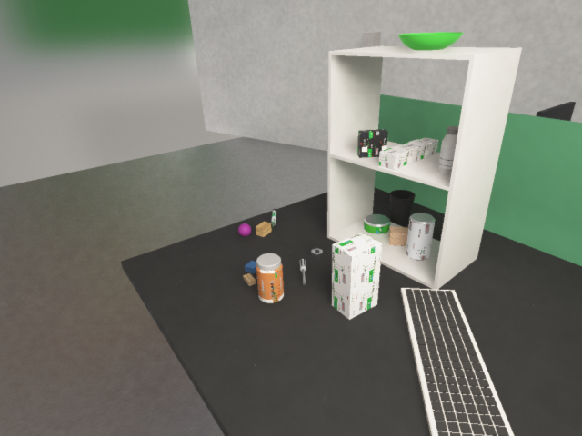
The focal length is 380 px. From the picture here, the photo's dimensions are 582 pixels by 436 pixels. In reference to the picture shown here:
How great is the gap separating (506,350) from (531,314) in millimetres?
150

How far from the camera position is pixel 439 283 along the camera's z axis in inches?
38.57

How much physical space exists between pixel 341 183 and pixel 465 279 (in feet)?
1.447

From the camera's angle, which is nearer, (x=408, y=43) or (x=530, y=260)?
(x=408, y=43)

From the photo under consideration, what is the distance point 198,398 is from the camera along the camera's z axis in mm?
1773

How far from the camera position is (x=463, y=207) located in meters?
0.924

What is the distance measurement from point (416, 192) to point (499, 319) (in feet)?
2.494

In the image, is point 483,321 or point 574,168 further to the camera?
point 574,168

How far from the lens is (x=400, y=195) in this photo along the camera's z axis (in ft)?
4.338

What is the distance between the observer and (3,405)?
5.827 feet

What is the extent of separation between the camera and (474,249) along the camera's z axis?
106.5cm

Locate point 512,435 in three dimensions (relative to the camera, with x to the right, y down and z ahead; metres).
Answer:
(0.356, 0.350, 0.619)

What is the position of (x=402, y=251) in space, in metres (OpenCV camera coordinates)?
(0.329, 0.098, 1.137)

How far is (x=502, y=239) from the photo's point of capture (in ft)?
3.915

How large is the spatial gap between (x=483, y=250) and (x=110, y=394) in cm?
173.2

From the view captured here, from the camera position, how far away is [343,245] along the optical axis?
857mm

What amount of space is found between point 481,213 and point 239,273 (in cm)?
67.1

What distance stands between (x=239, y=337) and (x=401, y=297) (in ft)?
1.342

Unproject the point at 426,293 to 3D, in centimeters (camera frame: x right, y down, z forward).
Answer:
(33.3, 18.6, 94.3)

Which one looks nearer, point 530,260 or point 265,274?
point 265,274

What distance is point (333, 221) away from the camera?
48.05 inches
